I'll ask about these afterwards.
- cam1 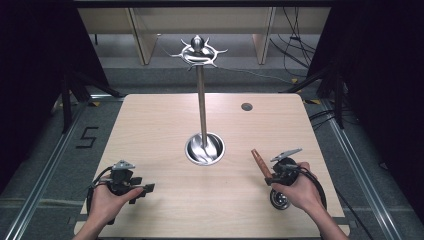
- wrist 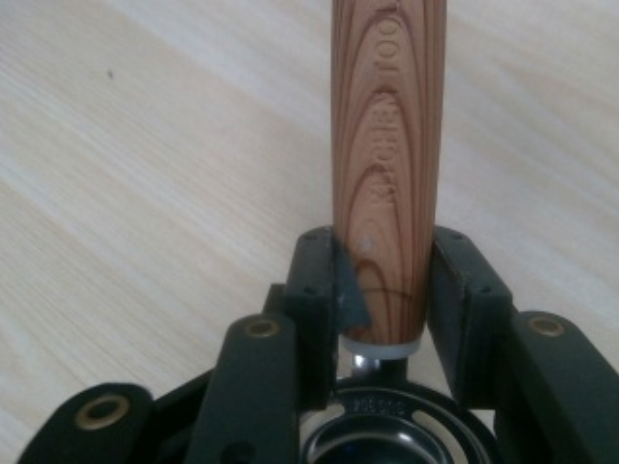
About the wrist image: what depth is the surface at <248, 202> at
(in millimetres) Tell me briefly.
The surface at <248, 202> is at a depth of 165 millimeters.

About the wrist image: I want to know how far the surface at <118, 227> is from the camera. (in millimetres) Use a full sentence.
The z-distance from the camera to the surface at <118, 227> is 170 millimeters.

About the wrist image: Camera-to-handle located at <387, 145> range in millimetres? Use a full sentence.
The distance from the camera to the handle located at <387, 145> is 84 millimeters.

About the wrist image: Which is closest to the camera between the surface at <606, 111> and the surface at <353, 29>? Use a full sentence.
Of the surface at <606, 111> and the surface at <353, 29>, the shallower in depth is the surface at <353, 29>.

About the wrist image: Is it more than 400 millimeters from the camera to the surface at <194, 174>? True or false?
False

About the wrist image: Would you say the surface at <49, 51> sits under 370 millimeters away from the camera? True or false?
True

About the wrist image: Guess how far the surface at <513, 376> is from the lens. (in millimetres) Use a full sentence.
Measured from the camera, the surface at <513, 376> is 67 millimeters away.

